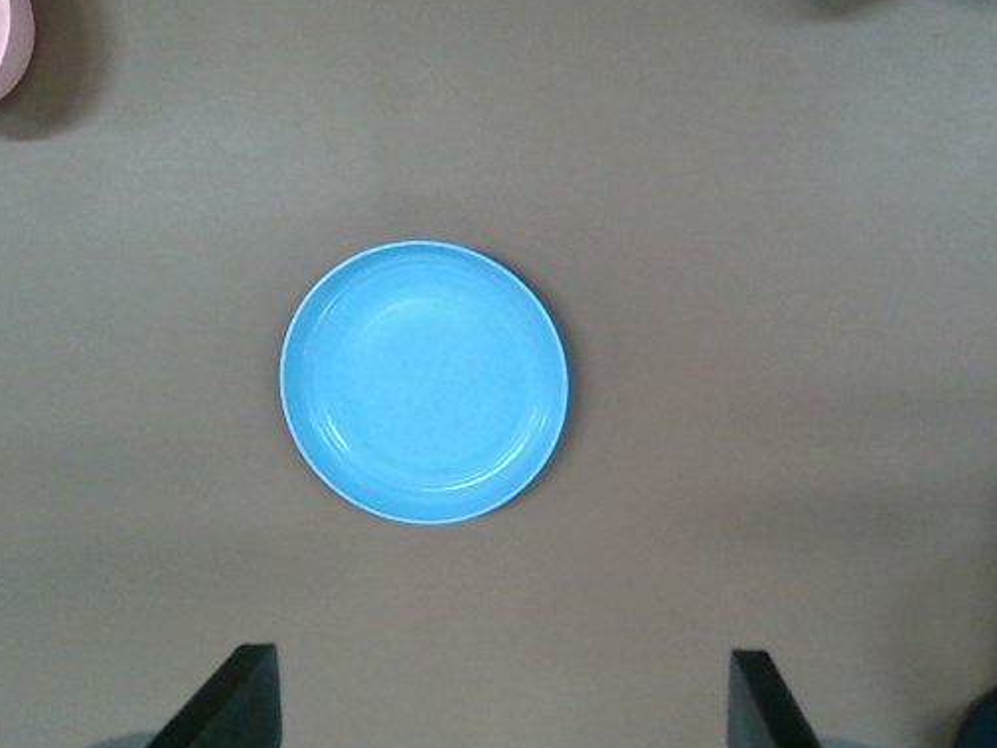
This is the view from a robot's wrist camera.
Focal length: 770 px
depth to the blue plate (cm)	54.6
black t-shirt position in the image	Not in view
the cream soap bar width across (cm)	No cream soap bar in this image
